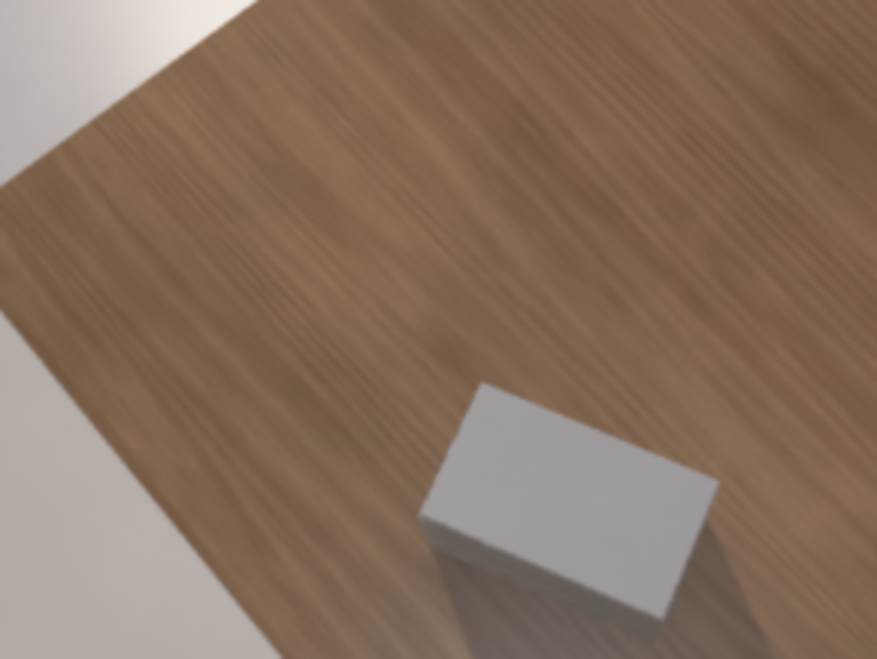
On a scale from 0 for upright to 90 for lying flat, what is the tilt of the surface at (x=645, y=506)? 90°
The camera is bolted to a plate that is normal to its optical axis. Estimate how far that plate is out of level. 21°
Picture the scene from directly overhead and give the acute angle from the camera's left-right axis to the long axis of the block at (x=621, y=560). 25°
